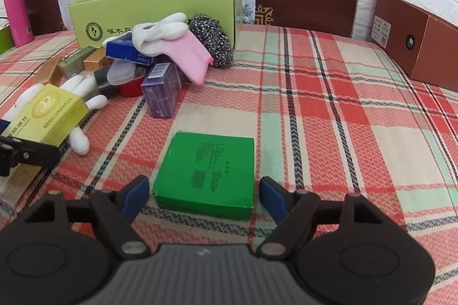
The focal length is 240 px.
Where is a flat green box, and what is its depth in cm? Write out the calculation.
Location: (206, 170)
Opposite edges: (158, 171), (254, 179)
Apparent size = sqrt((254 - 158)^2 + (179 - 171)^2) = 96 px
Physical size: about 5.7 cm
Distance = focal length * physical size / apparent size = 240 * 5.7 / 96 = 14.2 cm
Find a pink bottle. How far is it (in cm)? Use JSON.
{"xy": [16, 11], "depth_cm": 44.1}
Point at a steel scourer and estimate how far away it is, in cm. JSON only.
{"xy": [210, 43], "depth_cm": 27.5}
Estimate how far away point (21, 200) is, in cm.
14.8
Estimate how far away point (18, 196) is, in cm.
15.0
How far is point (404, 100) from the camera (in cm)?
22.9
